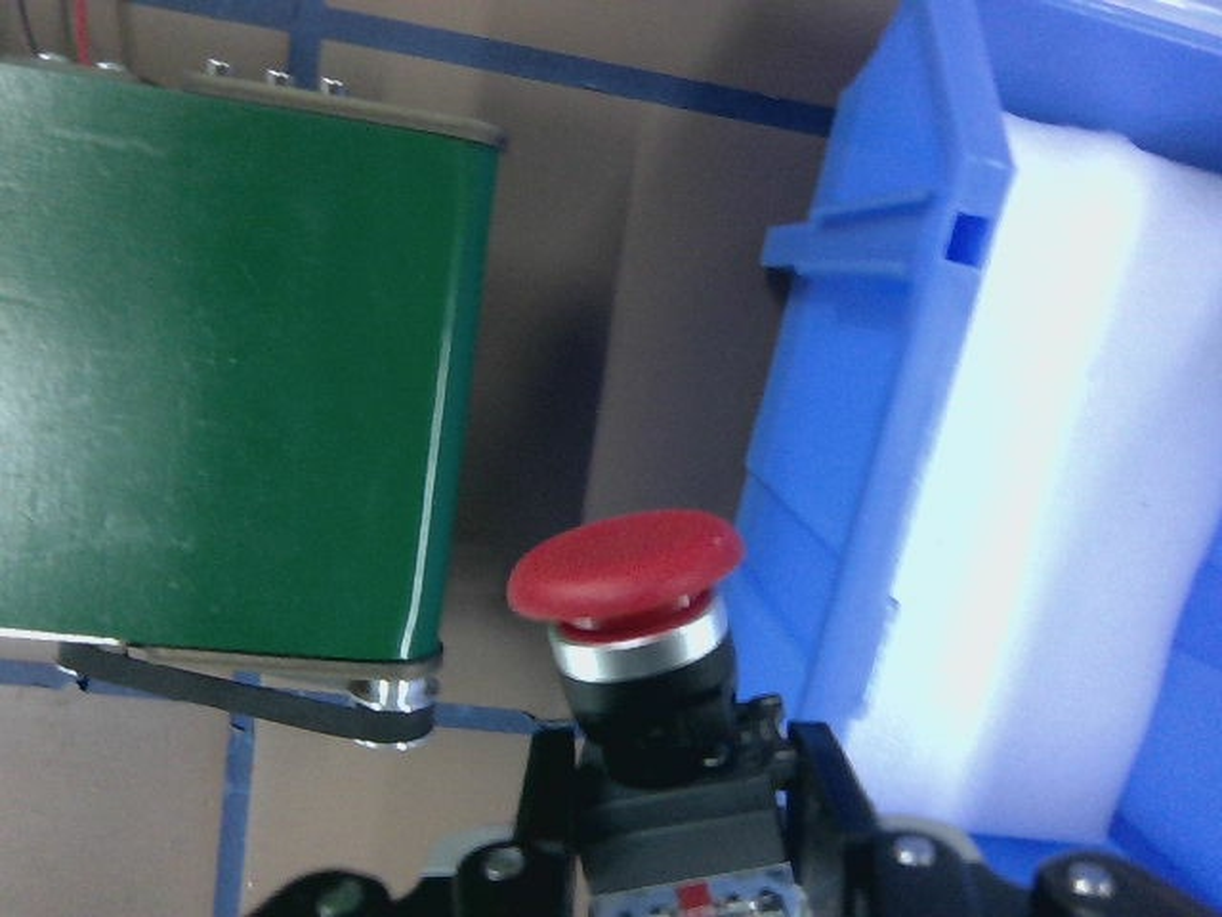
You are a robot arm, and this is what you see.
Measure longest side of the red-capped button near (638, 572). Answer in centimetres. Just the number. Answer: 3.9
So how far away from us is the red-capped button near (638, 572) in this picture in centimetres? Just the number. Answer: 14.1
